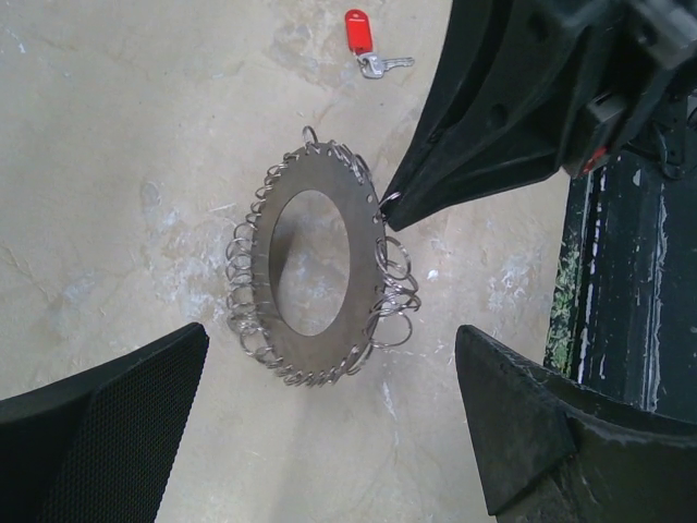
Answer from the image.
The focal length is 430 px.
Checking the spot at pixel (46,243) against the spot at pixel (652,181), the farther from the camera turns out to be the spot at pixel (652,181).
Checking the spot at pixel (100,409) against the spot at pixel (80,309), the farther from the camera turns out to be the spot at pixel (80,309).
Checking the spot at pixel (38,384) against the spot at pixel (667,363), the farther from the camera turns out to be the spot at pixel (667,363).
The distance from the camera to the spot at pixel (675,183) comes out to 407 mm.
